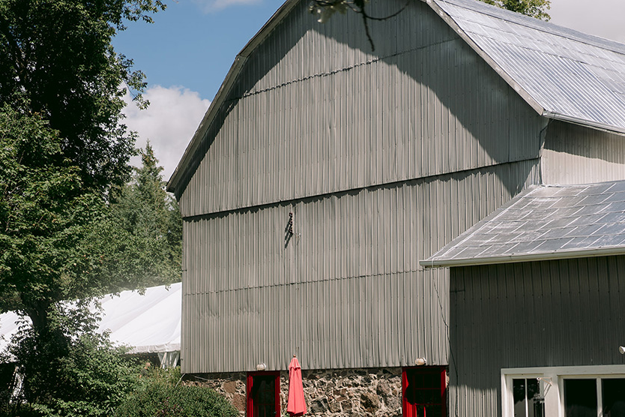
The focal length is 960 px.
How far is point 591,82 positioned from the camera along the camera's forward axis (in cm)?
1881

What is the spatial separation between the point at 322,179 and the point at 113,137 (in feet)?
32.3

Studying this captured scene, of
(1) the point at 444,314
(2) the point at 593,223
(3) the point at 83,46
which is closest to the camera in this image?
(2) the point at 593,223

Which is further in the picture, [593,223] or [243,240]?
[243,240]

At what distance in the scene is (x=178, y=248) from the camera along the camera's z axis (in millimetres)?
59596

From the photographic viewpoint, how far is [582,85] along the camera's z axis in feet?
60.5

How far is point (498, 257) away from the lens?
14.3 meters

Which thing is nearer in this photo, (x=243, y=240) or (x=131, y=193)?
(x=243, y=240)

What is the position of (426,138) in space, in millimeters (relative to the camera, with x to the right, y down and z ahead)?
(2228, -1374, 18811)

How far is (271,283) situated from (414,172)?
4506 millimetres

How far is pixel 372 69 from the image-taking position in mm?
20003

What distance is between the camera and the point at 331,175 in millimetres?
20467

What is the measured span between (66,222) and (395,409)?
27.3 ft

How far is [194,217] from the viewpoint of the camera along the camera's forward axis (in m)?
23.6

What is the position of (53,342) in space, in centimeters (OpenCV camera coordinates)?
(-596, 308, 2225)

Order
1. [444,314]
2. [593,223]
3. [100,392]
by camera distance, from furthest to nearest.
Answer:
[100,392]
[444,314]
[593,223]

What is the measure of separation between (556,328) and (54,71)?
17.7 m

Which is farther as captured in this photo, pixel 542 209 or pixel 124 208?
pixel 124 208

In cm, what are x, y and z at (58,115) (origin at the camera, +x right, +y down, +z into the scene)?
(-718, -261, 2746)

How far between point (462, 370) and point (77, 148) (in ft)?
53.4

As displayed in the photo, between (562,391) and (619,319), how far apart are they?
143 cm

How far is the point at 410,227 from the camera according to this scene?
18878mm

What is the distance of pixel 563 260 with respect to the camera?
14.3 m
